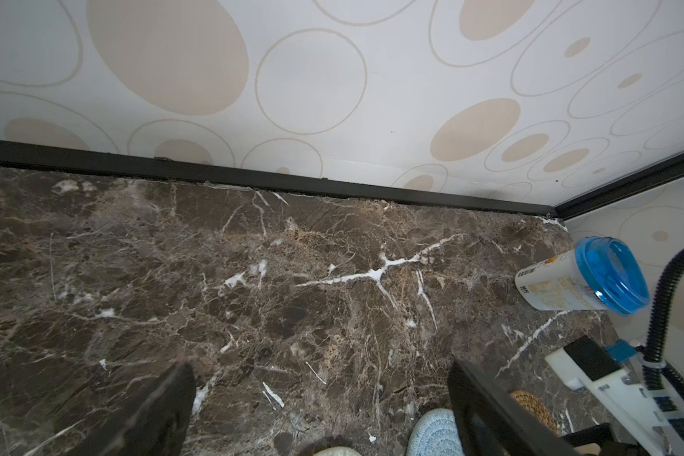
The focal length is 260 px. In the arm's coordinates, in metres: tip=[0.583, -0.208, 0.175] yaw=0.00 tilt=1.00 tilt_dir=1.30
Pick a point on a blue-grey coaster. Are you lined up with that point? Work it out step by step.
Blue-grey coaster: at (434, 443)
Spot straight below the gripper: (252, 373)
Offset right in the image ≈ 0.185 m
Offset up in the image ≈ -0.059 m
Image right, in the arm's axes = (cos(yaw), sin(yaw)) = (cos(0.00), sin(0.00)) = (1.000, 0.000)
Image up, in the arm's axes = (-sin(yaw), cos(yaw)) = (0.000, 1.000)
Move = offset right · image right + offset up · image up = 0.185 · (1.000, 0.000) + (-0.059) · (0.000, 1.000) = (0.185, -0.059) m
New position = tip + move = (0.583, -0.208) + (0.185, -0.059) = (0.768, -0.267) m
Distance to move = √(0.185² + (-0.059)²) = 0.194 m
Lined up (within 0.02 m)? 0.194 ≥ 0.02, so no
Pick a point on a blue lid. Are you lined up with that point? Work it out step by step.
Blue lid: at (605, 259)
Spot straight below the gripper: (252, 373)
Offset right in the image ≈ 0.389 m
Offset up in the image ≈ 0.113 m
Image right, in the arm's axes = (cos(yaw), sin(yaw)) = (cos(0.00), sin(0.00)) = (1.000, 0.000)
Image up, in the arm's axes = (-sin(yaw), cos(yaw)) = (0.000, 1.000)
Move = offset right · image right + offset up · image up = 0.389 · (1.000, 0.000) + 0.113 · (0.000, 1.000) = (0.389, 0.113) m
New position = tip + move = (0.583, -0.208) + (0.389, 0.113) = (0.972, -0.095) m
Distance to move = √(0.389² + 0.113²) = 0.405 m
Lined up (within 0.02 m)? 0.405 ≥ 0.02, so no
